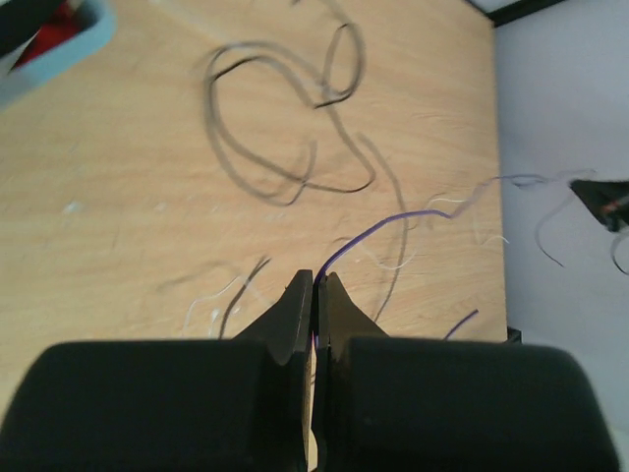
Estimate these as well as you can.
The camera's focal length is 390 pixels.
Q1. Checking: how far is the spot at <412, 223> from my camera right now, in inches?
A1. around 23.9 in

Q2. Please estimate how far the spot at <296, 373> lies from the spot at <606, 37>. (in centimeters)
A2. around 100.1 cm

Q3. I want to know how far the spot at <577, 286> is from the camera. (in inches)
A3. around 32.5 in

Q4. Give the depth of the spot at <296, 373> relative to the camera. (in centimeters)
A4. around 4.5 cm

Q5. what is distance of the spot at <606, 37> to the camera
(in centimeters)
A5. around 75.3 cm

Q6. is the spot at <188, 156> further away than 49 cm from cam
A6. no

